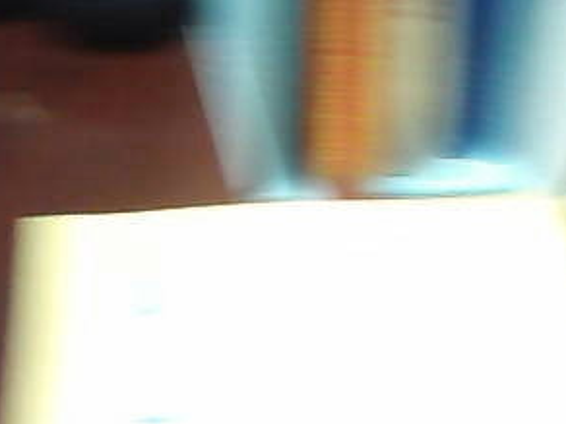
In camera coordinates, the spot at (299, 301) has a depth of 11 in.
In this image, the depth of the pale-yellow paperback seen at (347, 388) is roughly 10 in.
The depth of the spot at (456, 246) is 12 in.
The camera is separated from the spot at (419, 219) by 13 in.
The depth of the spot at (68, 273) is 12 in.
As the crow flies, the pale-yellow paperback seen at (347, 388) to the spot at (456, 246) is 3 in.
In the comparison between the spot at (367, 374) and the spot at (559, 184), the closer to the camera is the spot at (367, 374).
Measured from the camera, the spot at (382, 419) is 10 in away.
